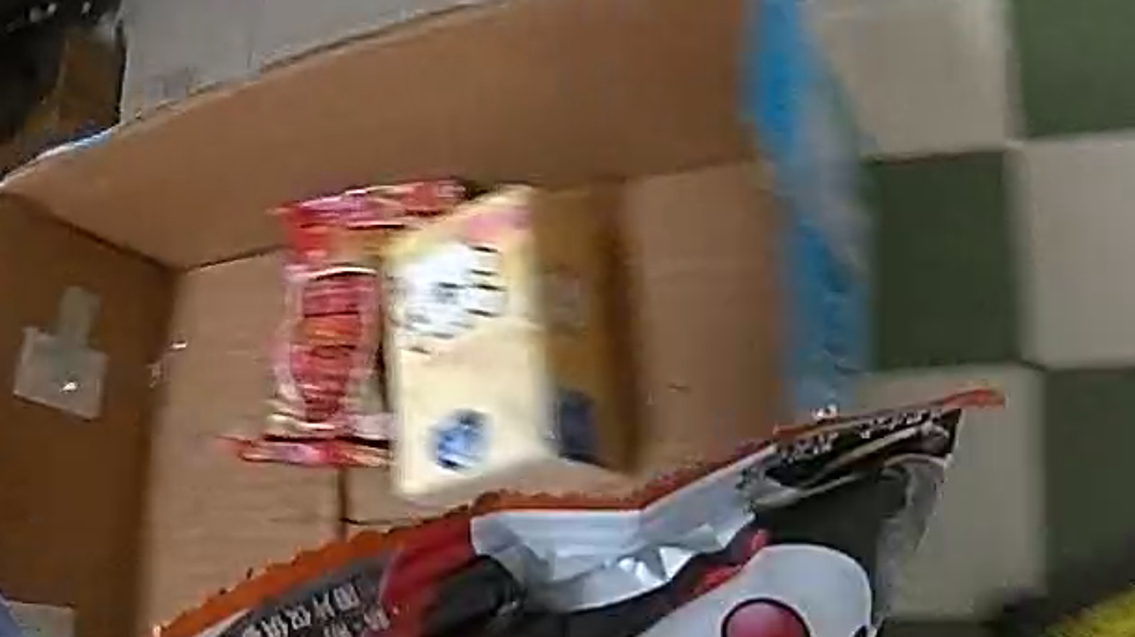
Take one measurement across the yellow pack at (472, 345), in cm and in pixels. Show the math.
True size ≈ 7.3 cm
Opposite edges: (387, 353), (611, 333)
Size in pixels = sqrt((611 - 387)^2 + (353 - 333)^2) = 225 px
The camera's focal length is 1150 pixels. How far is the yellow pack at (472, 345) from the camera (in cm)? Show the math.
Distance from the camera = focal length * true size / size in pixels = 1150 * 7.3 / 225 = 37.3 cm
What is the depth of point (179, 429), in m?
0.465
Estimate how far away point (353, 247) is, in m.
0.401
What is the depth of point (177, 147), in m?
0.375
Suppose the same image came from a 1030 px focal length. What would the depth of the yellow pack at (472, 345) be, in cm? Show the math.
Distance from the camera = focal length * true size / size in pixels = 1030 * 7.3 / 225 = 33.4 cm
